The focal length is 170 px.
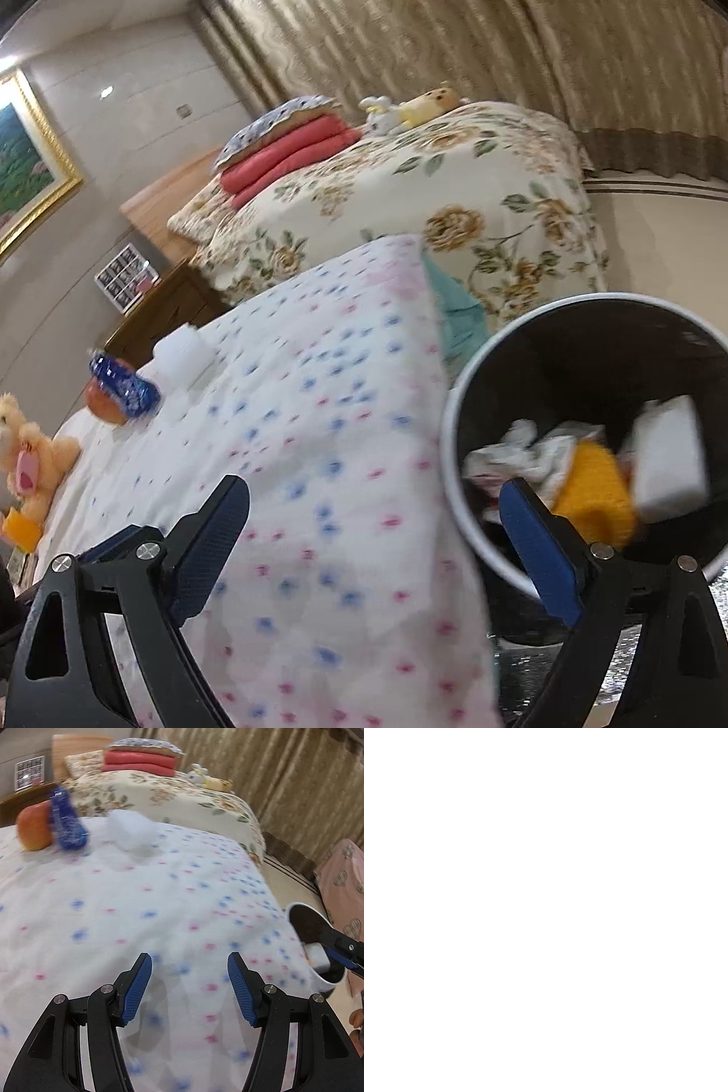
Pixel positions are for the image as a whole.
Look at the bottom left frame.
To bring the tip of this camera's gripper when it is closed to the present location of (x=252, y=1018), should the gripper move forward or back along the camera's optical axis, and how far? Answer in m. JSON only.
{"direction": "back", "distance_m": 0.067}

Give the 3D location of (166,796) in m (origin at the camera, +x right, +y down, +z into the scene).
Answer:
(-0.089, -0.602, 0.773)

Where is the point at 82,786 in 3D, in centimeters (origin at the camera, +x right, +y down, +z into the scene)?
(-68.4, -83.6, 79.2)

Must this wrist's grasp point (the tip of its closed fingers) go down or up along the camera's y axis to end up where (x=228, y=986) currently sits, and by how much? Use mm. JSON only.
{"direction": "down", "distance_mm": 32}

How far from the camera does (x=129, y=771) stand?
2.726ft

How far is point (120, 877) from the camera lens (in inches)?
7.93

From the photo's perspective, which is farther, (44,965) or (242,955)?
(242,955)

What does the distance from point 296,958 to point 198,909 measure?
14.6cm

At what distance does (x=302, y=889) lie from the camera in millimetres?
1520

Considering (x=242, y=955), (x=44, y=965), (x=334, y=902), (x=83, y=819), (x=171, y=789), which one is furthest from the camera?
(x=334, y=902)

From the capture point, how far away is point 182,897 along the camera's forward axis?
0.203 metres

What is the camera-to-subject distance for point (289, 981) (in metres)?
0.157

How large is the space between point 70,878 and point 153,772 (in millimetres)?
1206

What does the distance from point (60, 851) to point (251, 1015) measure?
0.299m

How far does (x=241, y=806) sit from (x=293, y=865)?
1337 millimetres

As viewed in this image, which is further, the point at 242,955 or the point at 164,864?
the point at 164,864

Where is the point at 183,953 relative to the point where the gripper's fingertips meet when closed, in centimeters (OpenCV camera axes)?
(-0.3, 0.3, 2.3)

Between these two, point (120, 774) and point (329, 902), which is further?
point (329, 902)

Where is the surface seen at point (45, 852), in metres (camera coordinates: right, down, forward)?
(-0.217, -0.091, 0.197)

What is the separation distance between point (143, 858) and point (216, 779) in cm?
124.0

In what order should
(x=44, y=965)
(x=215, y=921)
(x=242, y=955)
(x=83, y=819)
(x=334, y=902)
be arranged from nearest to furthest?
(x=44, y=965), (x=242, y=955), (x=215, y=921), (x=83, y=819), (x=334, y=902)

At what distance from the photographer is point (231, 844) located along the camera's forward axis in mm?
362

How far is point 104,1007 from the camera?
0.061m

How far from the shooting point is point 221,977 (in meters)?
0.145

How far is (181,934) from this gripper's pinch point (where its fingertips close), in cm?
4.0

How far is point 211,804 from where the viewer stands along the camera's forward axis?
759 mm

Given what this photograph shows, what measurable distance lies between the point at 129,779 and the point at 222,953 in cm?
109.1
